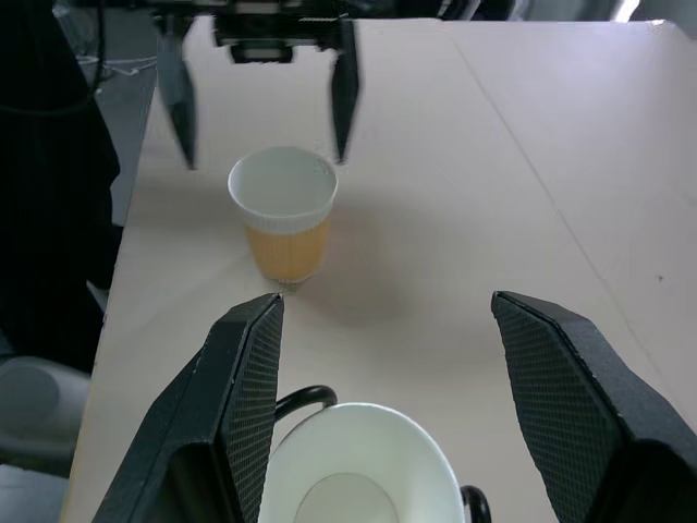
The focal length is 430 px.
Question: Give me the longest visible dimension of the paper cup at column 281, row 187.
A: 4.6 cm B: 9.4 cm C: 19.1 cm
Answer: B: 9.4 cm

Question: Width of the paper cup at column 281, row 187 please.
A: 2.1 cm B: 1.3 cm C: 6.1 cm D: 3.6 cm
Answer: C: 6.1 cm

